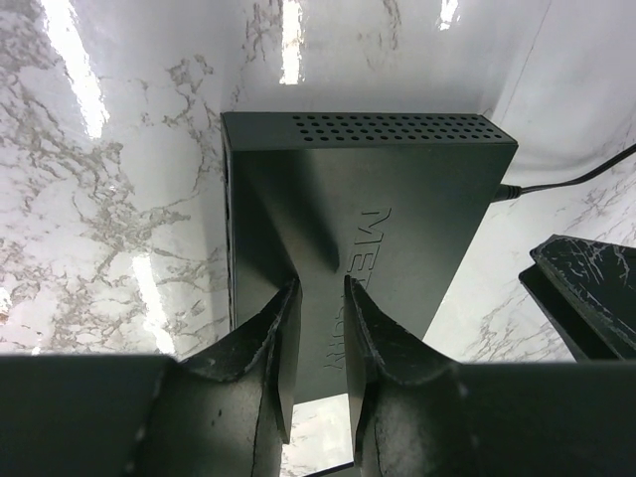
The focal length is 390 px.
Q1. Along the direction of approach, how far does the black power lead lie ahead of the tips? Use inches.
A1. 1.6

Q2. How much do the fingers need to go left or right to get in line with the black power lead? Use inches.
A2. right 3.2

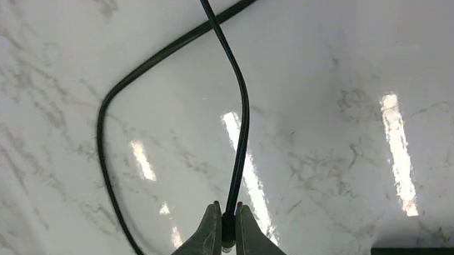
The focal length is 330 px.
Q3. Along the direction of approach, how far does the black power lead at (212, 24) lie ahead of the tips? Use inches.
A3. 3.6

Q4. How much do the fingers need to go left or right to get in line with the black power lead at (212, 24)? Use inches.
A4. left 0.4

